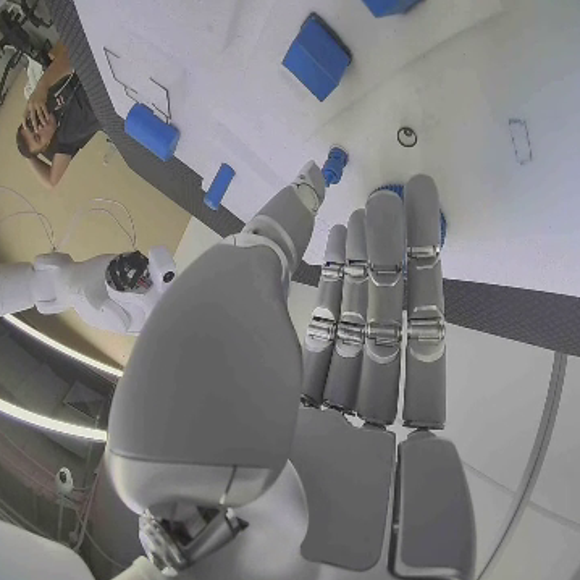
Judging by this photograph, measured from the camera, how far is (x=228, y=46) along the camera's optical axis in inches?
3.43

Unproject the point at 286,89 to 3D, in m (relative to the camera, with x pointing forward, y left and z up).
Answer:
(0.100, 0.001, 0.087)

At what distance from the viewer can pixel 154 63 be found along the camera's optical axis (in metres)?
0.10

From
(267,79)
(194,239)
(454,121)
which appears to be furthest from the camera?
(194,239)

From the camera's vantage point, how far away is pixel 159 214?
129.3cm

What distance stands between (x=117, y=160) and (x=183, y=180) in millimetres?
1327

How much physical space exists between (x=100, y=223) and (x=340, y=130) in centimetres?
168.4

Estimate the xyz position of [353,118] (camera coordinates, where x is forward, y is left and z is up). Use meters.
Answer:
(0.103, -0.035, 0.075)

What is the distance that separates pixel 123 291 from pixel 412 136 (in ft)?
1.22

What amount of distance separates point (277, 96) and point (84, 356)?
232.1 cm

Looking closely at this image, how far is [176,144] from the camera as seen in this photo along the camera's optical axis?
8.60 inches

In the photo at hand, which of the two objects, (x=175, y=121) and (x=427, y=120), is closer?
(x=427, y=120)

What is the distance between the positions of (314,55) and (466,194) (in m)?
0.10

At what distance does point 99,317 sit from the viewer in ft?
0.90

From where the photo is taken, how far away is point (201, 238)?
57.50 inches

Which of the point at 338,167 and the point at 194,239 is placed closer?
the point at 338,167

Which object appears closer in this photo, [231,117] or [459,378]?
[231,117]

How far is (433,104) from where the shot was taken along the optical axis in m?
0.07

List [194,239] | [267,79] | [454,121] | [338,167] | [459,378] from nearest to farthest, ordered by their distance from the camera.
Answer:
1. [454,121]
2. [267,79]
3. [338,167]
4. [459,378]
5. [194,239]

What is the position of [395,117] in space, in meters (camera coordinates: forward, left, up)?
(0.089, -0.053, 0.068)

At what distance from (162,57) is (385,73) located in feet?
0.48

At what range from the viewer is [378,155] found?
0.12 metres

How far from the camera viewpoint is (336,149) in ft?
0.42
